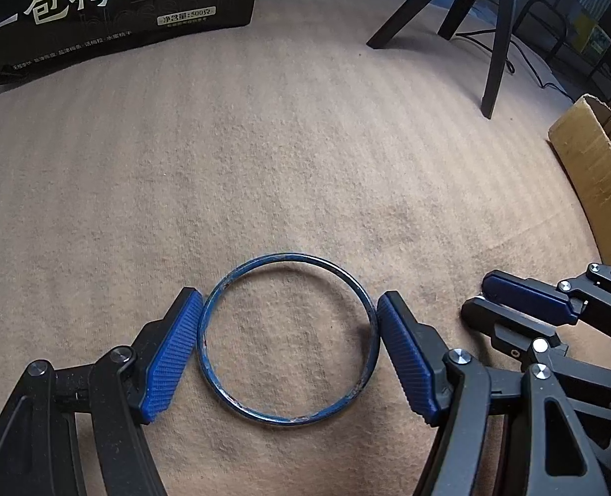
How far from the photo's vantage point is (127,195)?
12.8 centimetres

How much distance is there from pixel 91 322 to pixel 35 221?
0.214 feet

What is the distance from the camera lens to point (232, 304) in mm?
120

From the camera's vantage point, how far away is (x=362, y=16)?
0.24 meters

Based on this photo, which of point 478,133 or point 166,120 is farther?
point 478,133

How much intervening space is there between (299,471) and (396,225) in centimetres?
12.2

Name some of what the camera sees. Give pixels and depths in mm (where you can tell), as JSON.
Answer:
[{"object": "thin blue bangle", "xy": [286, 255]}, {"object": "tan cloth", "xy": [236, 140], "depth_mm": 151}, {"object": "black tripod", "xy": [500, 25], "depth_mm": 162}]

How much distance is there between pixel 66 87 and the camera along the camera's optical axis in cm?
14.4

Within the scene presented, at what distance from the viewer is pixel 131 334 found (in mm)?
107

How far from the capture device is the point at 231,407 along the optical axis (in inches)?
4.10

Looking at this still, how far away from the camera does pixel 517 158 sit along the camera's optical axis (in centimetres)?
19.8

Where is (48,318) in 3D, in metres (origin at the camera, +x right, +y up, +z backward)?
(-0.113, -0.035, -0.098)

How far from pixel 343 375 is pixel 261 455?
4.7cm

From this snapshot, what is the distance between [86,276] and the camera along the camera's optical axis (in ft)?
0.36

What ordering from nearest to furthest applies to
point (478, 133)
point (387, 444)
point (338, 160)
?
point (387, 444), point (338, 160), point (478, 133)

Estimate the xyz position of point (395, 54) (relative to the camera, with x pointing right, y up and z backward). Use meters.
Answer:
(0.081, 0.164, -0.218)

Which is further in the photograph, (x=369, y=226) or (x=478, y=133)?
(x=478, y=133)

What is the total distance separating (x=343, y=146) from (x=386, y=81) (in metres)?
0.08
